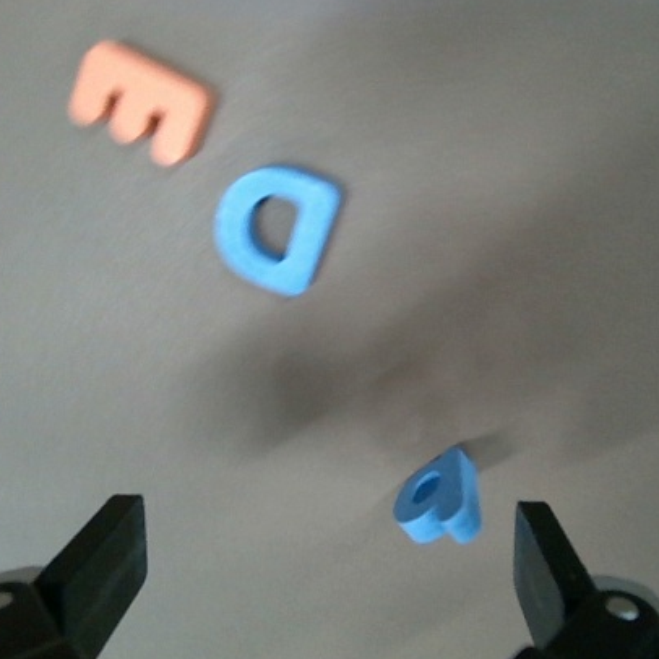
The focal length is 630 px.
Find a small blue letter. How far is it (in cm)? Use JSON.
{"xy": [288, 273], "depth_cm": 16.8}
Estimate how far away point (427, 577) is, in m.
0.200
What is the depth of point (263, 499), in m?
0.198
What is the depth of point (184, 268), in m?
0.178
